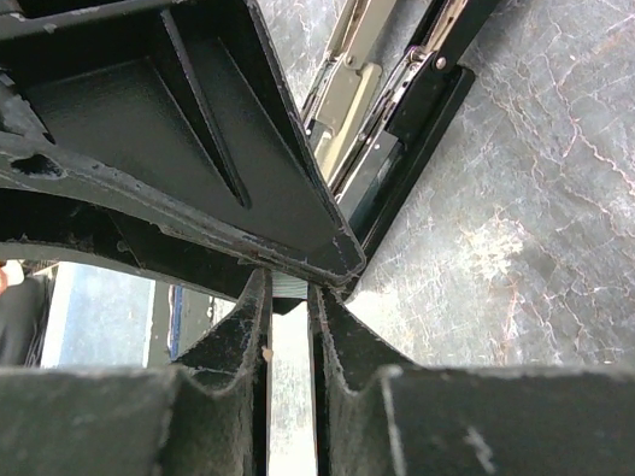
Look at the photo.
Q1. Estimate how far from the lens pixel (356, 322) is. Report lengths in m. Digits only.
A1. 0.104

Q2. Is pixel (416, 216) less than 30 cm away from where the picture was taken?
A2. yes

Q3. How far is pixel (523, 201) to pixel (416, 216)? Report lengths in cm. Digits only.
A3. 5.8

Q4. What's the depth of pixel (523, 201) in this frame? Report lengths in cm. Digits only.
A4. 20.8

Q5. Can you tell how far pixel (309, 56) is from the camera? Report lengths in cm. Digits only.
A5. 36.5

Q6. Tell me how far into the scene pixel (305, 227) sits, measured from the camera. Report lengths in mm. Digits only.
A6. 121

